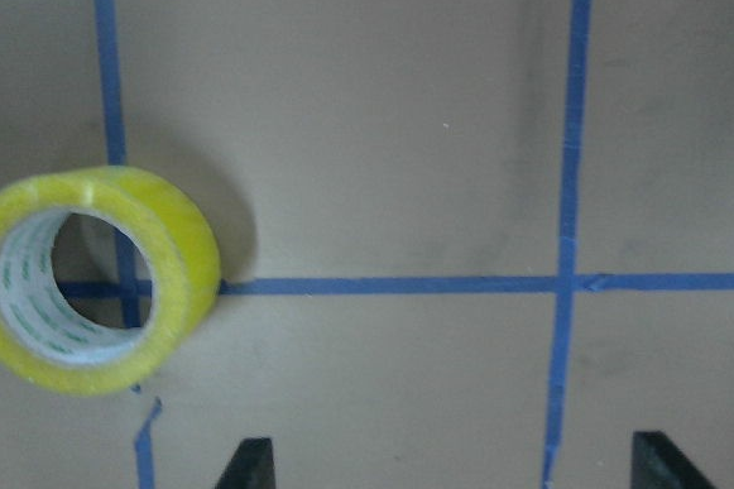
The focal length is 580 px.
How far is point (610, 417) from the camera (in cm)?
34.7
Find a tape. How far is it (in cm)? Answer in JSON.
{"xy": [72, 355], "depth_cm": 29.8}
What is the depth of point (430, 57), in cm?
30.2
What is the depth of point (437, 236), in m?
0.322
